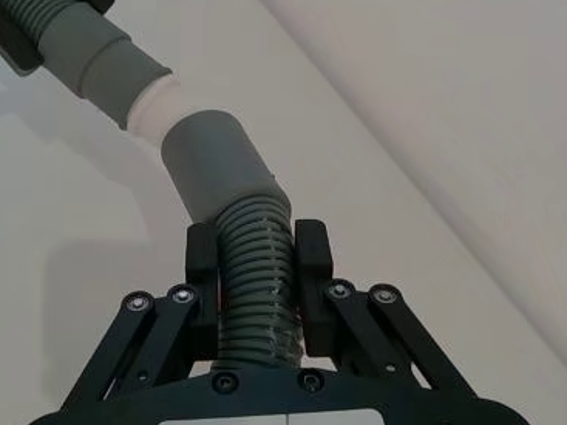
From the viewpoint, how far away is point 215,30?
1.215 feet

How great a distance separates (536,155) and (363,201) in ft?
0.37

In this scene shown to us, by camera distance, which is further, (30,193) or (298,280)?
(30,193)

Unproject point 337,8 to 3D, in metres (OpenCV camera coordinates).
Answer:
(0.038, -0.146, 0.430)

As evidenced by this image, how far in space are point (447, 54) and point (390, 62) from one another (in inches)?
1.64

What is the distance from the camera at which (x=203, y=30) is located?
0.36m

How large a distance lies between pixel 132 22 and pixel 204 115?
0.20m

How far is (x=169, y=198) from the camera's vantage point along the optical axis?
0.28 m

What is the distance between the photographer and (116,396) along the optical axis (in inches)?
4.91

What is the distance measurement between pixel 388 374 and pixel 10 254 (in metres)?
0.17

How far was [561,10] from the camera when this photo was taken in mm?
332

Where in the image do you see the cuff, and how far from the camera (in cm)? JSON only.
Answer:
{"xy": [218, 161], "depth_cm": 16.9}

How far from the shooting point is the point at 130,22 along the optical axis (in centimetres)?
34.0

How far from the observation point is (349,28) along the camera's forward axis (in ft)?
1.40

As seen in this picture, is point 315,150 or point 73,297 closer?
point 73,297

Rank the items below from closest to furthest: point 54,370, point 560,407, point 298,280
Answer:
point 298,280 → point 54,370 → point 560,407

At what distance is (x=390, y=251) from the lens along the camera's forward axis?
1.058ft

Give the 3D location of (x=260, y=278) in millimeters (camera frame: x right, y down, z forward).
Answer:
(-6, 17, 159)
